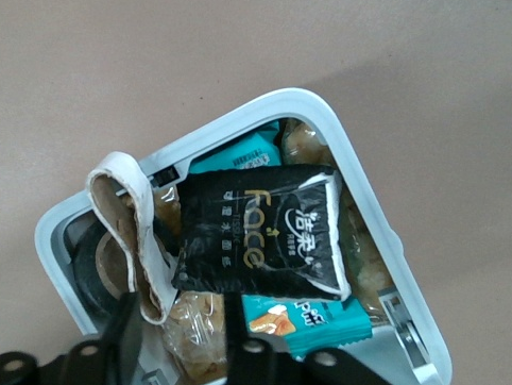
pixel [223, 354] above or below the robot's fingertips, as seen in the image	below
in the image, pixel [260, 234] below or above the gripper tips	above
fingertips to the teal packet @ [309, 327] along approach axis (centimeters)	2.0
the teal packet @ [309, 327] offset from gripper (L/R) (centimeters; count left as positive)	-5.8
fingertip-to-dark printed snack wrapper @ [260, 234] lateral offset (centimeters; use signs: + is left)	-3.2
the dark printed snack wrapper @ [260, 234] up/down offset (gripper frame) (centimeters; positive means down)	-3.2
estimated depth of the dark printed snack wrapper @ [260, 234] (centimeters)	16.3
